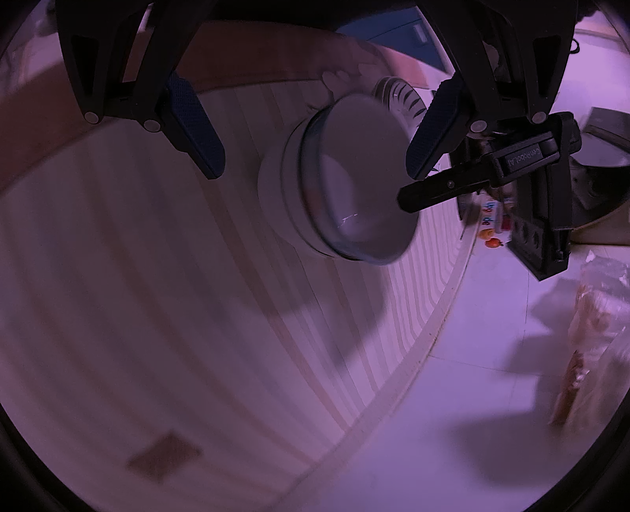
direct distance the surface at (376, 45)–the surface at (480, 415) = 25.9 inches
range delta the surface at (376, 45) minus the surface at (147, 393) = 8.3 inches
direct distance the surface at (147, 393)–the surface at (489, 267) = 28.1 inches
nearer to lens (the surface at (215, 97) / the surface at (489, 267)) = the surface at (215, 97)
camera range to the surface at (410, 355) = 15.7 inches
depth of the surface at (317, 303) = 9.6 inches
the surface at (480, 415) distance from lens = 9.1 inches
